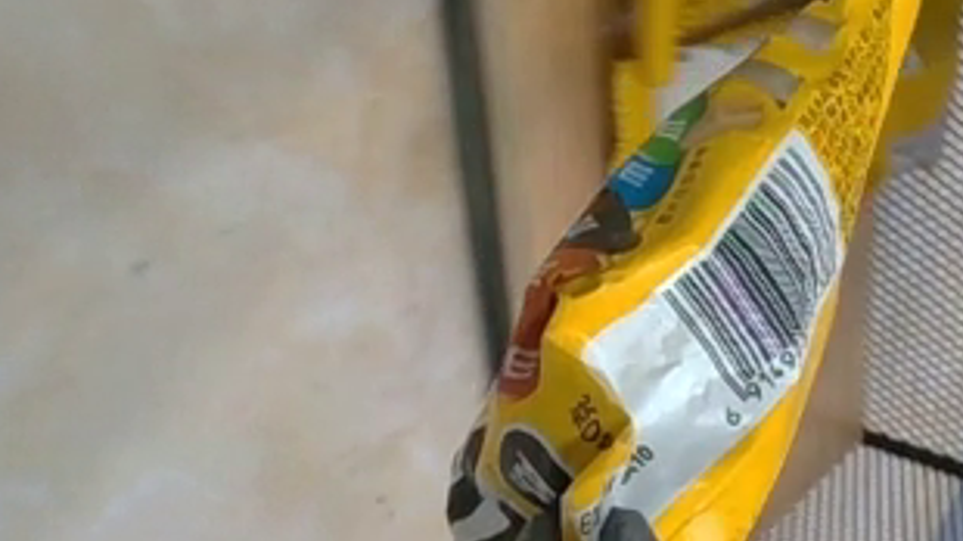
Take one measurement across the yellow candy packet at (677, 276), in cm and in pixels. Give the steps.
Physical size ~ 3.5 cm
Edges: (569, 233), (826, 337)
Size in the image = sqrt((826 - 569)**2 + (337 - 233)**2) = 277 px
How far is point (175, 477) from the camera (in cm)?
24.8
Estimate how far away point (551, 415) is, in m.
0.147
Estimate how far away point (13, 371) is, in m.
0.217
